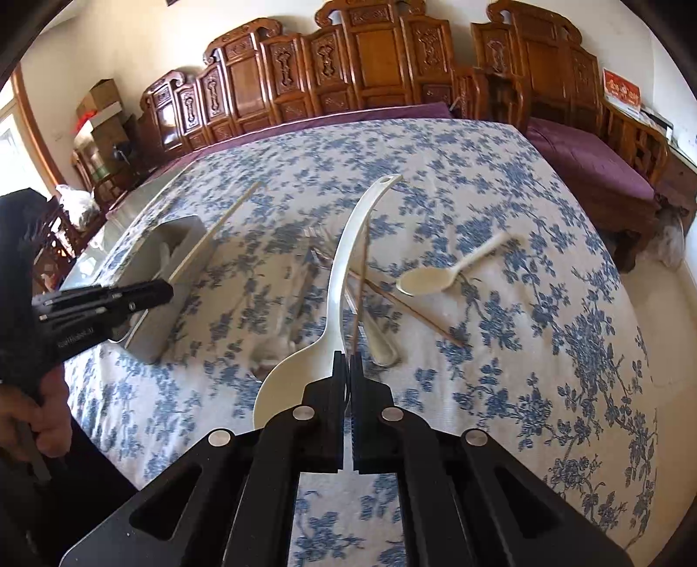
[request] Is the surface at (158, 141) in front of the surface at (338, 400), as seen from the camera? (Y/N)
[reply] N
[request] How much farther from the camera is the surface at (208, 116) than the surface at (424, 272)?
[reply] Depth-wise, the surface at (208, 116) exceeds the surface at (424, 272) by 0.956 metres.
[request] I want to know how far the surface at (253, 248) is from the camera.
[reply] The surface at (253, 248) sits 0.331 metres from the camera.
[request] What's the 3D distance the surface at (338, 400) to the surface at (158, 141)?
[reply] Measured in 3D, the distance from the surface at (338, 400) to the surface at (158, 141) is 2.165 metres.
[request] I need to know which is nearer the camera, the surface at (306, 492) or the surface at (452, 513).
[reply] Weighing the surface at (306, 492) against the surface at (452, 513) for camera distance, the nearer is the surface at (452, 513).
